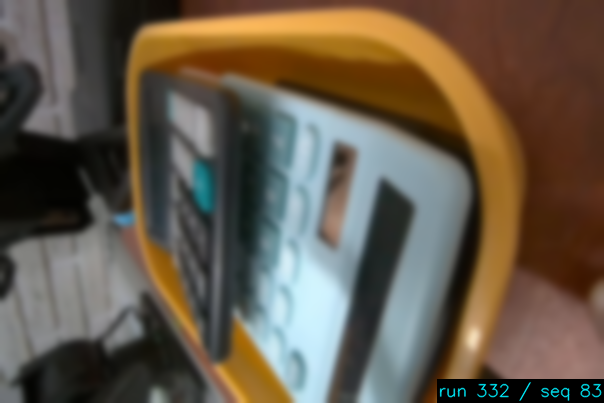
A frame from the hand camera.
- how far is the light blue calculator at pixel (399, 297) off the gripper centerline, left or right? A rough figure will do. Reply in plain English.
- About 2 cm to the right.
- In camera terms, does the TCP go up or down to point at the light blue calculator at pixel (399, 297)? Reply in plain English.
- Up in the wrist-cam view.
